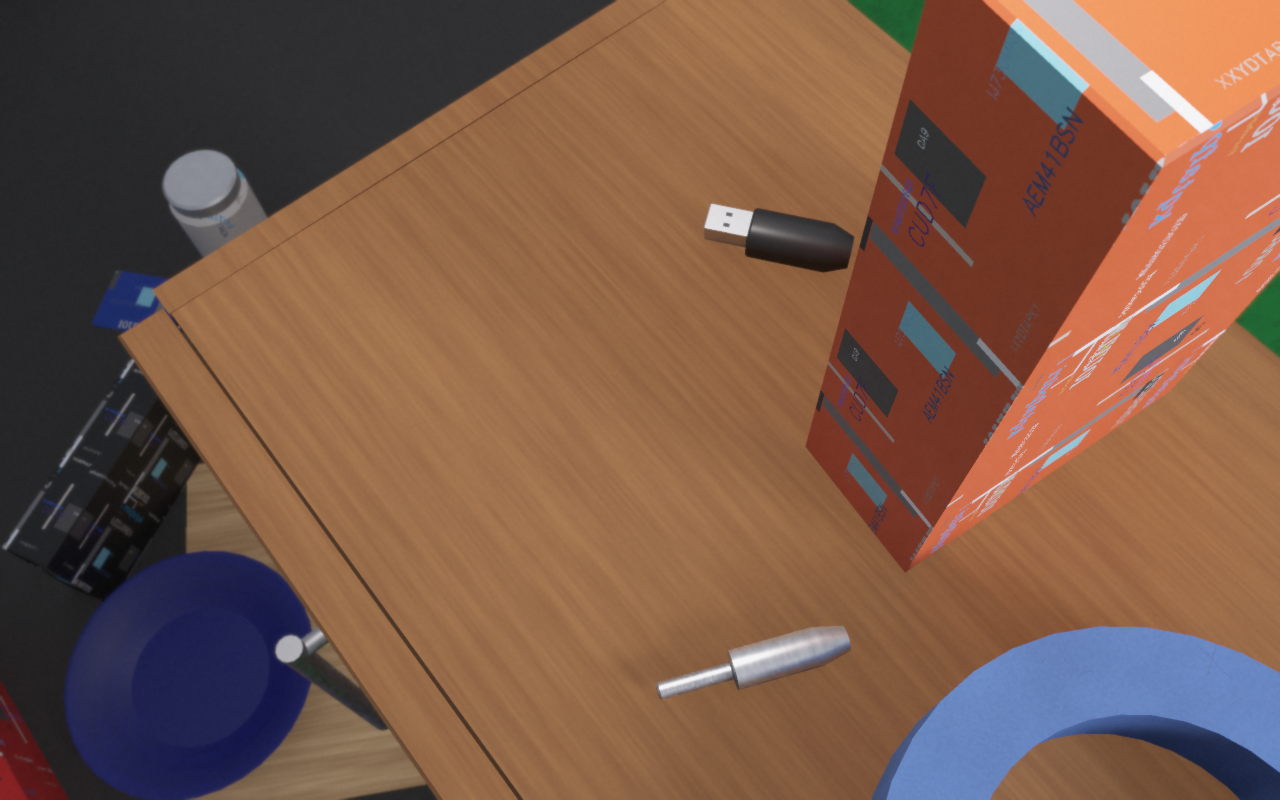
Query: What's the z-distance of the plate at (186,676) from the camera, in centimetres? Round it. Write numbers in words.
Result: Eighty-one centimetres.
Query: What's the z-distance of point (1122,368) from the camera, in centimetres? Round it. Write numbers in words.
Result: Twenty-two centimetres.
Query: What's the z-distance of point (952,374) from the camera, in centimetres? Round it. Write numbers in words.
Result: Twenty centimetres.
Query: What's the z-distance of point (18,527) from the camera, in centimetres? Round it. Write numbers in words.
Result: Seventy-six centimetres.
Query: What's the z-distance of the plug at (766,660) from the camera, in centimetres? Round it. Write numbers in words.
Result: Twenty-five centimetres.
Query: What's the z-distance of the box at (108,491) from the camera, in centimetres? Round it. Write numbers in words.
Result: Seventy-eight centimetres.
